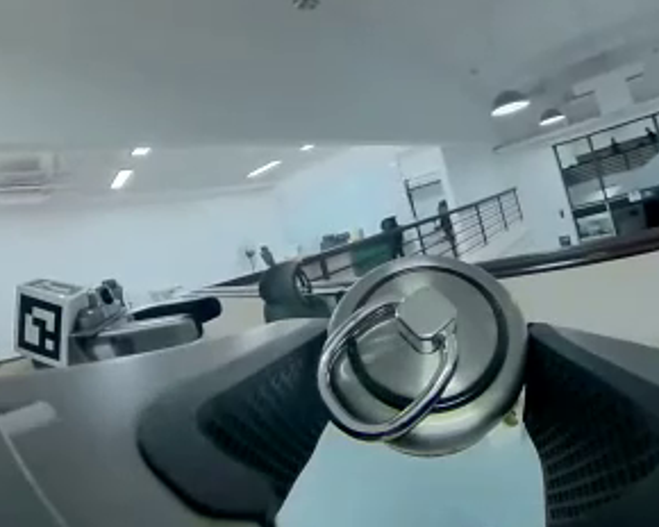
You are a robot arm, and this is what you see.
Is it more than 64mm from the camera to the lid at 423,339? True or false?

True

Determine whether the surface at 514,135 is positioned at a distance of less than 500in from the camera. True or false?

True

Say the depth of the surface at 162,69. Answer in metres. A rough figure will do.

2.60m

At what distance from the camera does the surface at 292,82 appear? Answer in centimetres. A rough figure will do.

331cm

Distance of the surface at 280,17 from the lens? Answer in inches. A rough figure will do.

115in

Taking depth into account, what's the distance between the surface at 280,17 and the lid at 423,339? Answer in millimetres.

3787mm

